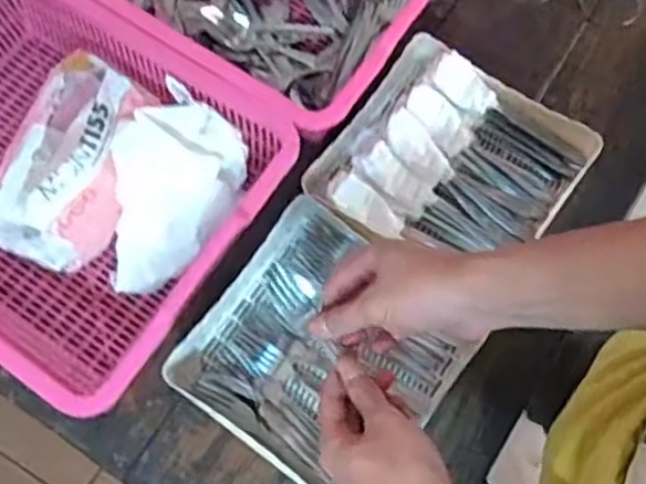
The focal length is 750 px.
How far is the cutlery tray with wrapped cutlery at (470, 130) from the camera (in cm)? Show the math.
Endpoints: (467, 59), (329, 250)
Actual size ≈ 22.9 cm
Size in pixels = √((467 − 329)² + (250 − 59)²) = 236 px
Depth = focal length × actual size / size in pixels = 750 × 22.9 / 236 = 72.8 cm
